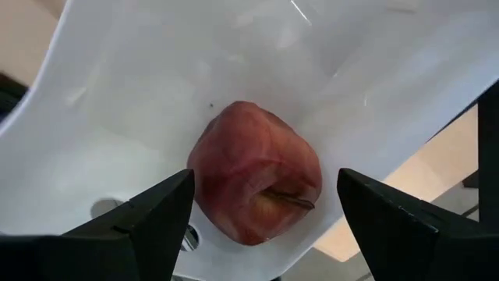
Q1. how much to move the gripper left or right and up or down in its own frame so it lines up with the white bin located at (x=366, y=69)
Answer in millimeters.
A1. Right by 62 mm, up by 42 mm

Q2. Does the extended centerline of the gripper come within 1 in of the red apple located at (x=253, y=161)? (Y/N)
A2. Y

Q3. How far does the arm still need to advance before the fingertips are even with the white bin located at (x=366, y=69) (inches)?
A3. 2.6 in

